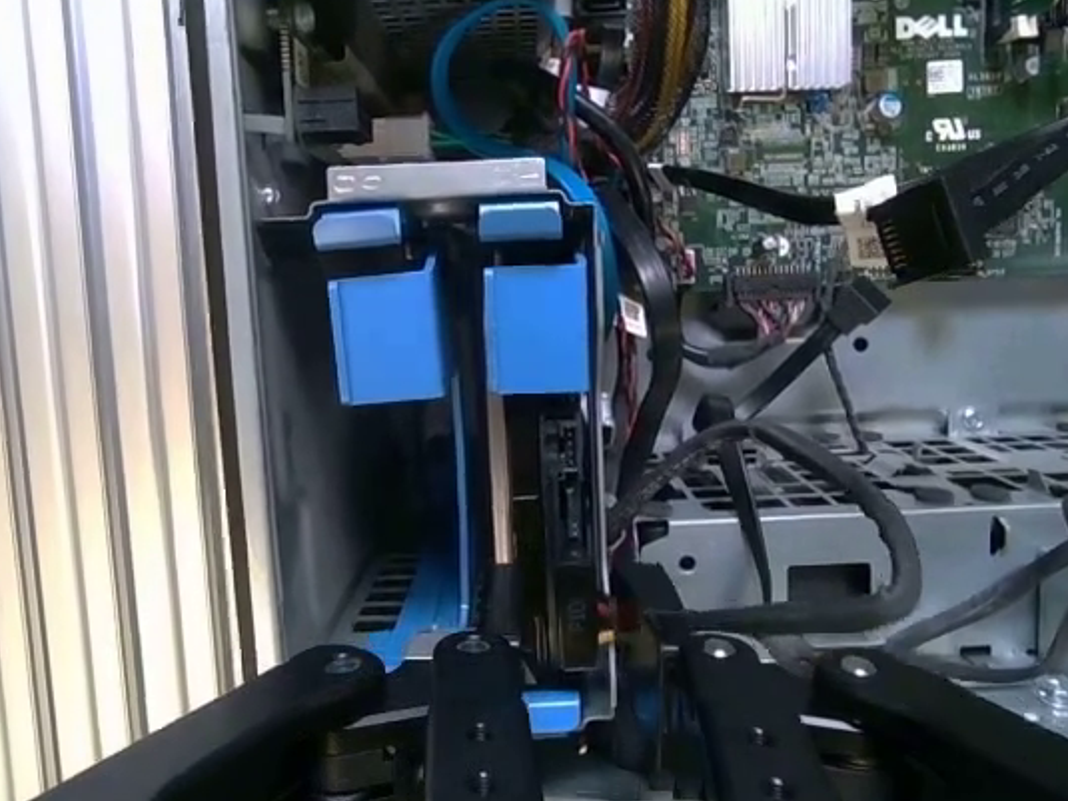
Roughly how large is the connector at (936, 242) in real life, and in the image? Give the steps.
Physical size ≈ 1.4 cm
Opposite edges: (912, 187), (950, 273)
Size in the image = √((950 − 912)² + (273 − 187)²) = 94 px
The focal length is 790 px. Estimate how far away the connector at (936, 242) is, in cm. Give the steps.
Depth = focal length × physical size ÷ size in the image = 790 × 1.4 ÷ 94 = 11.8 cm
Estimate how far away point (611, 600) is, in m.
0.165
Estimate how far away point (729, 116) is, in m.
0.287
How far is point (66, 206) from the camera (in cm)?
31.4
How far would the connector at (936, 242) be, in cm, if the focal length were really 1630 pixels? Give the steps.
Depth = focal length × physical size ÷ size in the image = 1630 × 1.4 ÷ 94 = 24.3 cm
